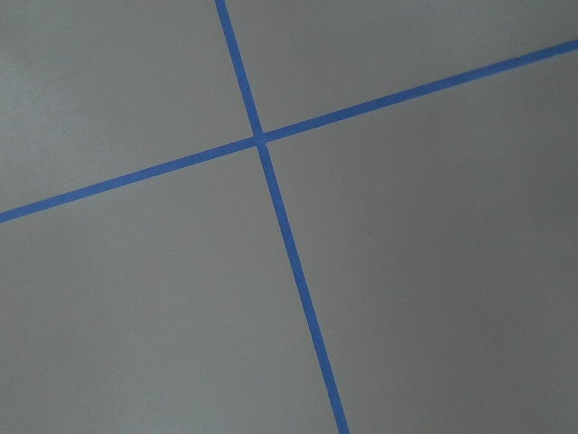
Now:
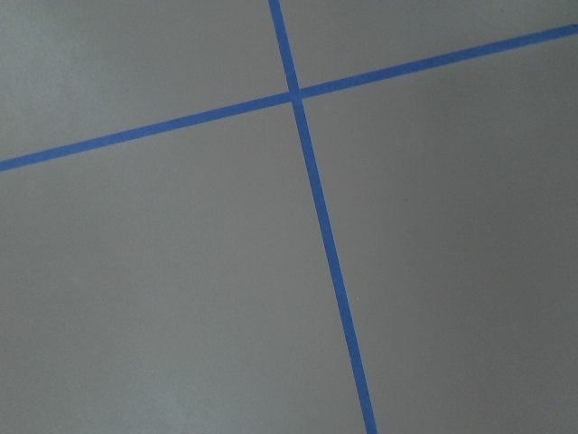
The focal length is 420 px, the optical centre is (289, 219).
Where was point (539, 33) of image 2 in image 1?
[485, 68]
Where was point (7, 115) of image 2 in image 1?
out of view
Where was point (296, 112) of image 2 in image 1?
[261, 155]
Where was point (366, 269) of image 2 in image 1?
[336, 301]
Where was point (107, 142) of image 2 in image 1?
[84, 194]
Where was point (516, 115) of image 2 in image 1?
[468, 146]
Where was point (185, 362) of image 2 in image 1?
[168, 401]
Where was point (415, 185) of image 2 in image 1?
[378, 218]
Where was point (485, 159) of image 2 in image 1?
[442, 190]
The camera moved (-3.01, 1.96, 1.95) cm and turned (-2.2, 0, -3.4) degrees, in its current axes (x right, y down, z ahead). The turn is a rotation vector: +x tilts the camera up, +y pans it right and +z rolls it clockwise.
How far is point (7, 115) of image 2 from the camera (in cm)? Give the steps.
In image 1: out of view, so can't triangulate
Depth: about 41.4 cm
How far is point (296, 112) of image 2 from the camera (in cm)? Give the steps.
In image 1: (261, 155)
Lens distortion: small
Corrected for the turn = (261, 155) rotated by (2.2, 0, 3.4) degrees = (265, 137)
Disparity in x = 265 - 296 = -31 px
Pixels from centre = 265 - 289 = -24 px
Depth = (focal length * move right - pixels from centre * move ahead) / disparity = (420 * (-3.01) - (-24) * 1.95) / (-31) = (-1264.2 - (-46.8)) / (-31) = -1217.4 / (-31) = 39.3 cm
